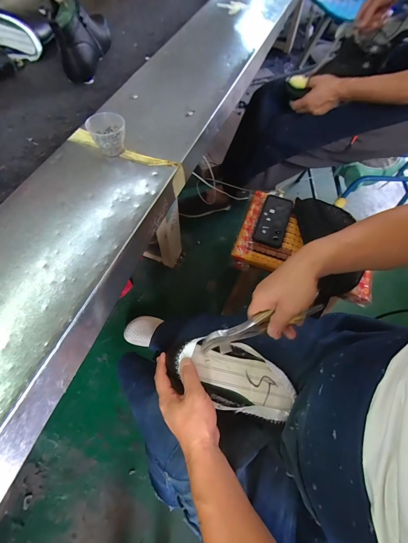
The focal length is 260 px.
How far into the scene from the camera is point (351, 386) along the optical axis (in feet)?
1.056

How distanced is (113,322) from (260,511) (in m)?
0.830

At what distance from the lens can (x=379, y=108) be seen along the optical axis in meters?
0.737

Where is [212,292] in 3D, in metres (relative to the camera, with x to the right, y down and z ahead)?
(0.039, 0.093, 1.151)

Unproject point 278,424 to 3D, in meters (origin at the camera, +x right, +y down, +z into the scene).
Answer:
(0.118, 0.242, 0.411)

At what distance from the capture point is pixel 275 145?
2.870ft

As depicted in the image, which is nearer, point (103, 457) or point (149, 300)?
point (103, 457)

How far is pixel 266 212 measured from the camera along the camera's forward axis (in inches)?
28.76

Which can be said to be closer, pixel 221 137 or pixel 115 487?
pixel 115 487

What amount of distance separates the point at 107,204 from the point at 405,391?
462 millimetres

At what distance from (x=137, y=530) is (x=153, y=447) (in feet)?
1.862

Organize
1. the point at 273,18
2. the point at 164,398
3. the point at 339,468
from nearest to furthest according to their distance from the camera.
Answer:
the point at 339,468, the point at 164,398, the point at 273,18

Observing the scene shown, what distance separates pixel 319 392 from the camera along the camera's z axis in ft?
1.216

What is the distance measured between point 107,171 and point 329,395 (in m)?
0.498

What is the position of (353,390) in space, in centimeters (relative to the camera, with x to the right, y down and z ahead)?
(18.0, 14.4, 31.4)

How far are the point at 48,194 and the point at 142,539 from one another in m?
0.968

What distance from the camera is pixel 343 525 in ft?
0.927

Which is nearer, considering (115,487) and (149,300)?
(115,487)

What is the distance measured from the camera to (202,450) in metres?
0.323

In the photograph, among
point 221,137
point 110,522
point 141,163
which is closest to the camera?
point 141,163

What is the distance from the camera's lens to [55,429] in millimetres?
878

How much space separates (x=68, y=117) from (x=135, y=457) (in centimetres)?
99.7

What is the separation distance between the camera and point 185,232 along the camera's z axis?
4.064 feet
